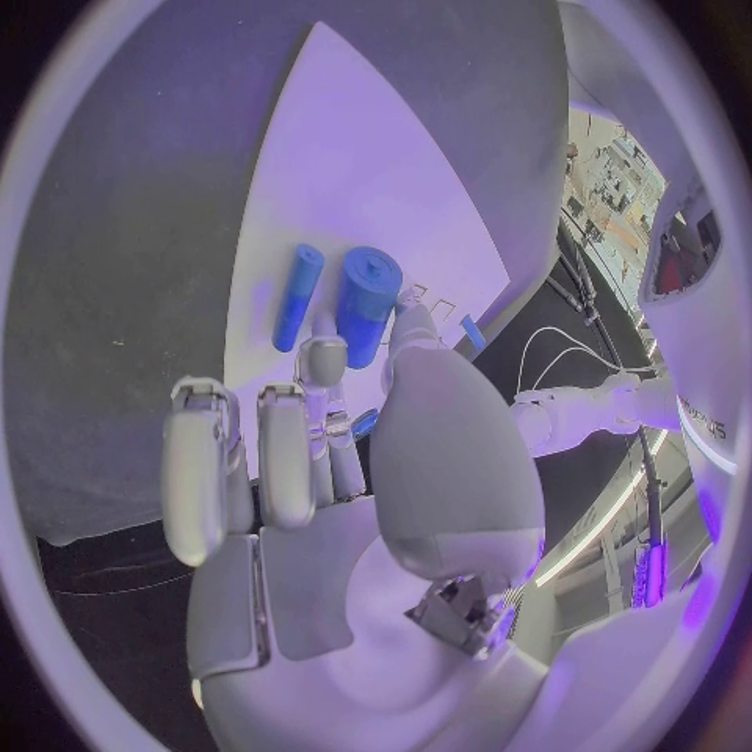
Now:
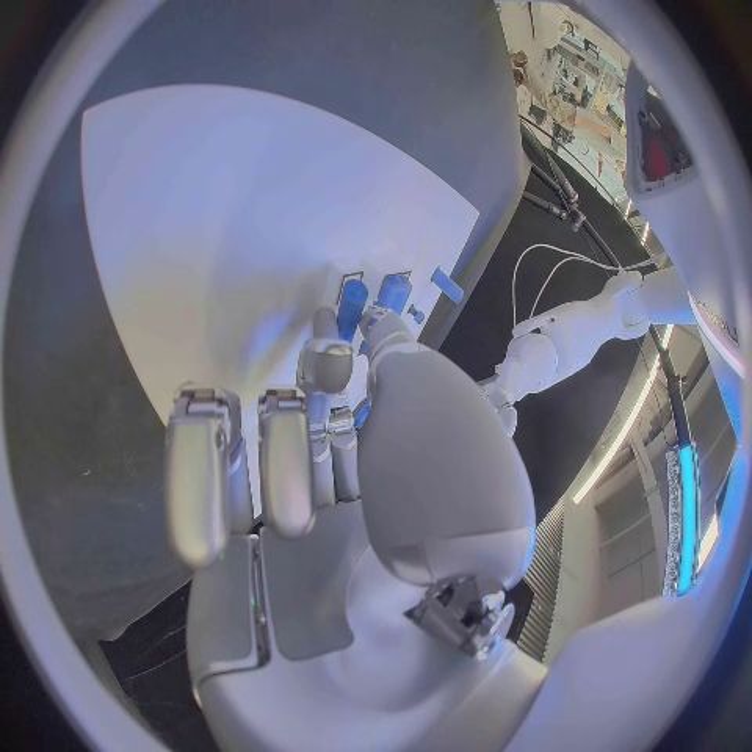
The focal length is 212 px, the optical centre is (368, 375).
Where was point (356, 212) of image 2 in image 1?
[435, 238]
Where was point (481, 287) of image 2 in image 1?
[492, 350]
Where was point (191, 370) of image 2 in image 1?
[278, 293]
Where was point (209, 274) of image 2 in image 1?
[333, 221]
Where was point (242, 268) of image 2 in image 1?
[354, 233]
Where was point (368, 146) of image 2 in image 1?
[459, 194]
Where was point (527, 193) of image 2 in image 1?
[550, 278]
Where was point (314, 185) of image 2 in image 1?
[420, 203]
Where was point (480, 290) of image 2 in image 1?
[490, 352]
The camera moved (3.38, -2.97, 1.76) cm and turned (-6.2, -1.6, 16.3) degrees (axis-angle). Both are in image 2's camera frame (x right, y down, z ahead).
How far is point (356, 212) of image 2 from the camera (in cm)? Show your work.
Same point in image 1: (435, 238)
Lens distortion: too large to triangulate
Depth by eye ≈ 11.2 cm
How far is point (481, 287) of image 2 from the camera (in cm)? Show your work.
Same point in image 1: (492, 350)
Lens distortion: too large to triangulate
Depth by eye ≈ 64.7 cm
